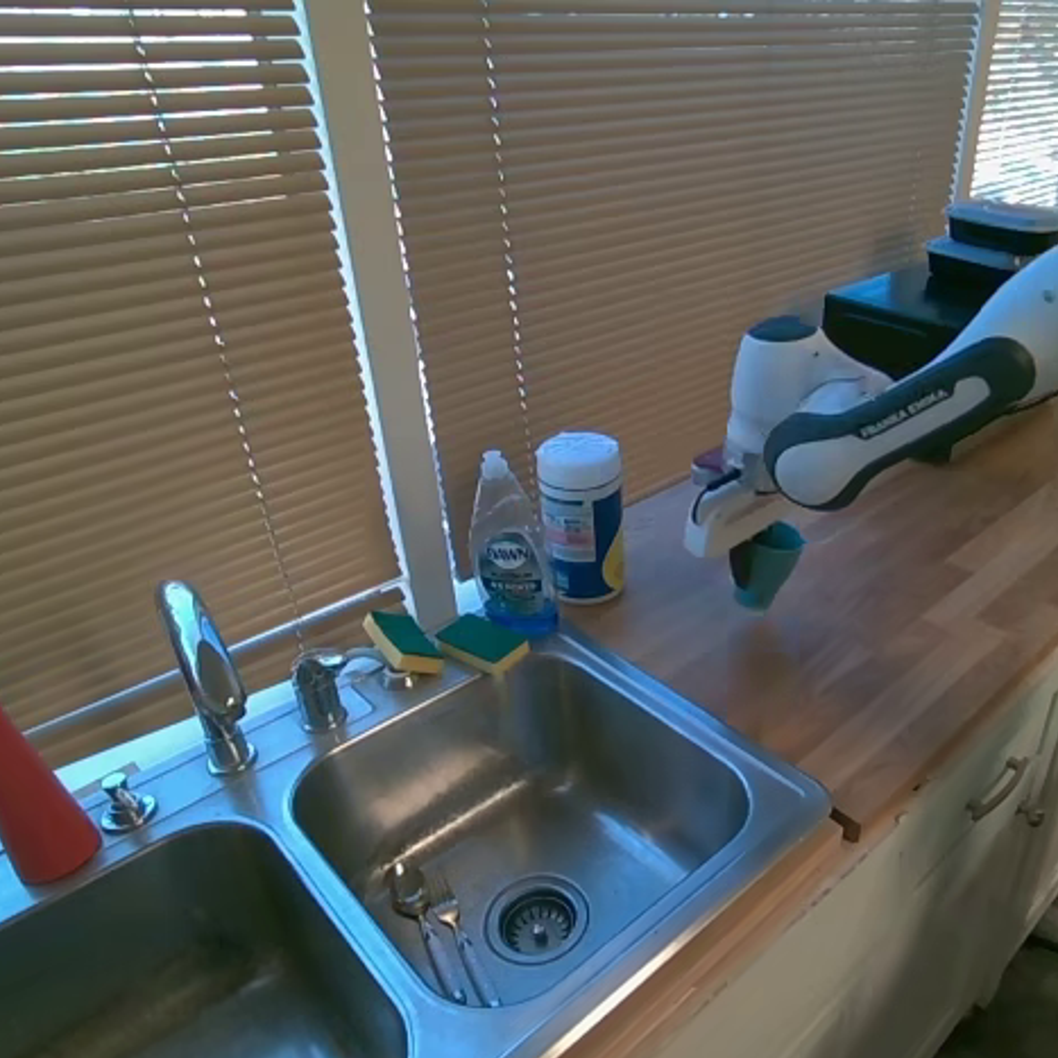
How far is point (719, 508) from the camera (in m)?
0.97
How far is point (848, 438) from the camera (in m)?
0.81
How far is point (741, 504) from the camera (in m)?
1.00
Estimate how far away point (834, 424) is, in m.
0.82
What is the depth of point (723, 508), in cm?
97.9
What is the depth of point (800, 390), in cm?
91.5
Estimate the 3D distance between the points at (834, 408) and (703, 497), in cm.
18.3
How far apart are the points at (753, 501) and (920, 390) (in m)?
0.29
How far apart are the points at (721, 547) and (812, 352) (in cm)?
24.2
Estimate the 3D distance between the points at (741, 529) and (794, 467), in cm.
19.9
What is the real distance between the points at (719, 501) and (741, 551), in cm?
12.1
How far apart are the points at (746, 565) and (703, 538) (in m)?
0.13
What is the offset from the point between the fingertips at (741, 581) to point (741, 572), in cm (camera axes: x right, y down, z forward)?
-0.3, -1.2, -2.7
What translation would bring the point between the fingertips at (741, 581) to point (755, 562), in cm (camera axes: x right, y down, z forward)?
1.4, -2.3, -2.4
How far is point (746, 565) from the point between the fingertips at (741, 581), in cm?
4.2
